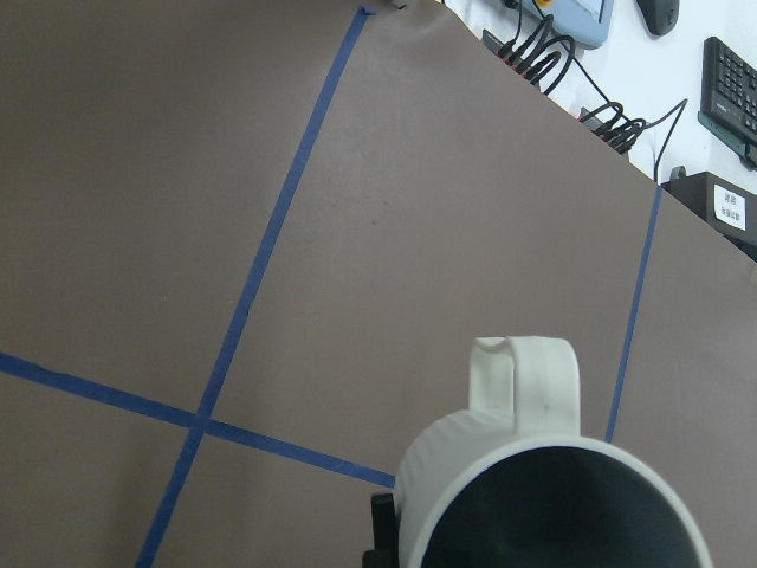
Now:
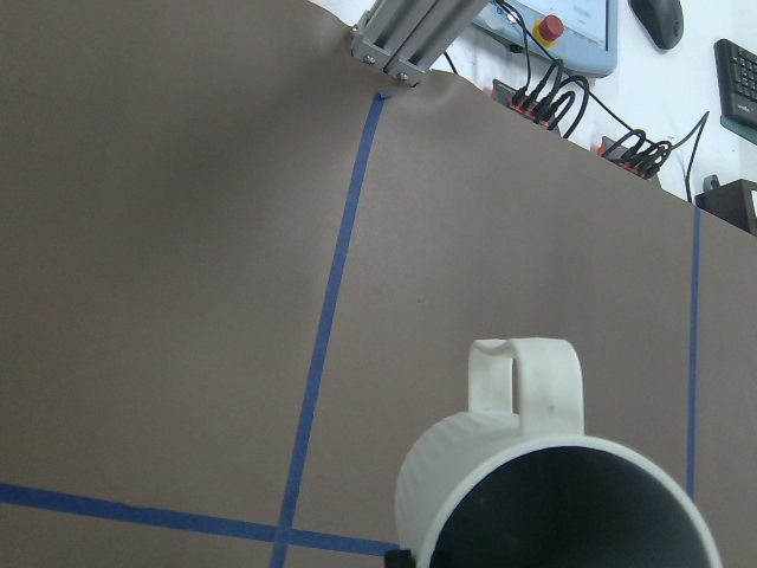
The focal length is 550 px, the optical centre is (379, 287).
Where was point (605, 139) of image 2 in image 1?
[583, 110]
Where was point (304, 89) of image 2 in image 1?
out of view
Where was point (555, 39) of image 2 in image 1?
[551, 1]
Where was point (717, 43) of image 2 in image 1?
[707, 40]
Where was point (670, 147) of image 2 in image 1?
[644, 125]
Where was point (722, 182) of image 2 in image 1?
[688, 173]
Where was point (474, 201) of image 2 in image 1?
[443, 136]
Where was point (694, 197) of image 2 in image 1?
[661, 182]
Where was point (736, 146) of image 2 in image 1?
[708, 143]
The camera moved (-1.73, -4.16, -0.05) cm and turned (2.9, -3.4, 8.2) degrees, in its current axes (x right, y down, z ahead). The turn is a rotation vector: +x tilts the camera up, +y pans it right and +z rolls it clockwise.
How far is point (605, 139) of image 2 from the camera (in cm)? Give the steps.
In image 1: (583, 110)
Lens distortion: small
Without the rotation = (583, 110) rotated by (-2.9, 3.4, -8.2) degrees = (591, 107)
Disparity in y = 107 - 139 = -32 px
Pixels from centre = 107 - 287 = -180 px
Depth = (focal length · move down - pixels from centre · move ahead) / disparity = (550 · (-4.16) - (-180) · (-0.05)) / (-32) = (-2288 - 9) / (-32) = -2297 / (-32) = 71.8 cm
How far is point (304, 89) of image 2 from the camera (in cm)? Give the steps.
In image 1: out of view, so can't triangulate
Depth ≈ 43.9 cm
